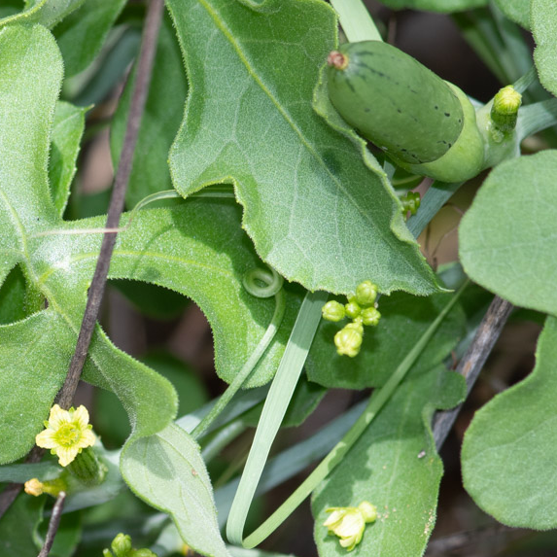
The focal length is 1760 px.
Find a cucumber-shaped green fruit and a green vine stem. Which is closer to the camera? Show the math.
Cucumber-shaped green fruit: at (405, 110), depth ~ 35.6 cm
Green vine stem: at (354, 430), depth ~ 39.8 cm
Depths: 35.6 < 39.8
Closer: cucumber-shaped green fruit
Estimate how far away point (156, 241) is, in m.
0.389
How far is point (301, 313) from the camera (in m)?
0.389
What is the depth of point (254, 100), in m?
0.382
